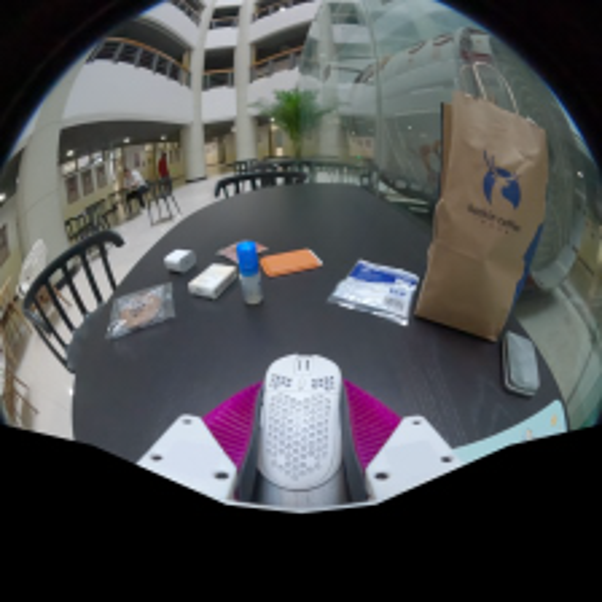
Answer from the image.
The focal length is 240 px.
Query: I need the actual distance from the spot at (294, 299) to the spot at (167, 474), not the on-screen one.
Result: Around 27.0 cm.
Query: In this picture, how far from the camera is the spot at (216, 275)?
Result: Around 33.9 cm.
Query: Estimate how far from the lens the spot at (415, 428) is.
Result: Around 9.2 cm.
Query: Tell me the distance from the camera to the spot at (294, 299).
Result: Around 31.5 cm.
Query: camera to the spot at (463, 138) distance pls
Result: Around 14.1 cm.
Query: Depth to the spot at (138, 192), please.
Result: Around 384.2 cm.
